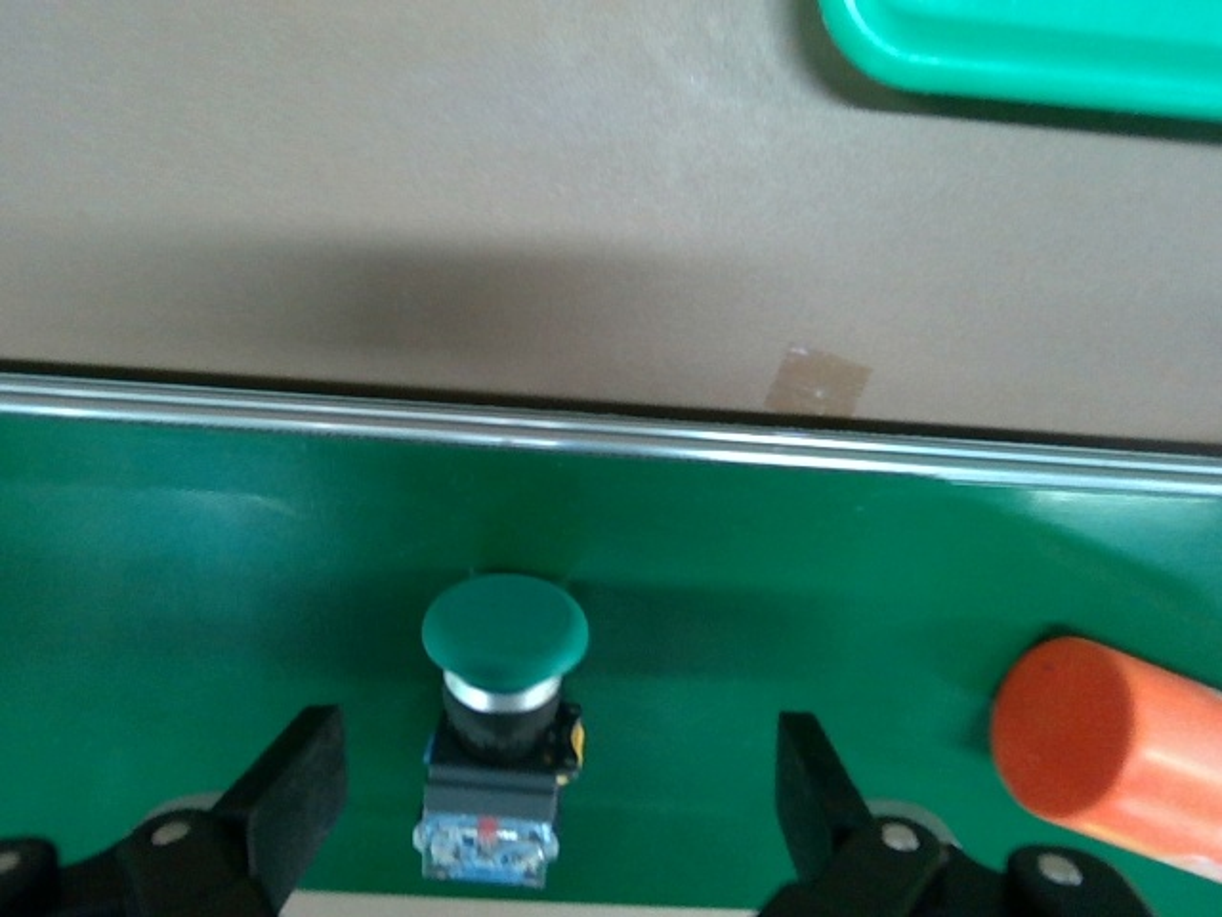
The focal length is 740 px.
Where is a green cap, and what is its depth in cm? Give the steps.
Position in the image: (506, 631)
Opposite edges: (422, 634), (587, 634)
Apparent size = 587 - 422 = 165 px
Physical size ≈ 3.8 cm
Distance = focal length · physical size / apparent size = 740 · 3.8 / 165 = 17.0 cm
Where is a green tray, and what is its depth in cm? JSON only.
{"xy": [226, 562], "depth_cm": 18.2}
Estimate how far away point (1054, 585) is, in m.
0.19
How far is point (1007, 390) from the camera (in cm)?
24.2
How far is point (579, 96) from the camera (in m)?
0.21
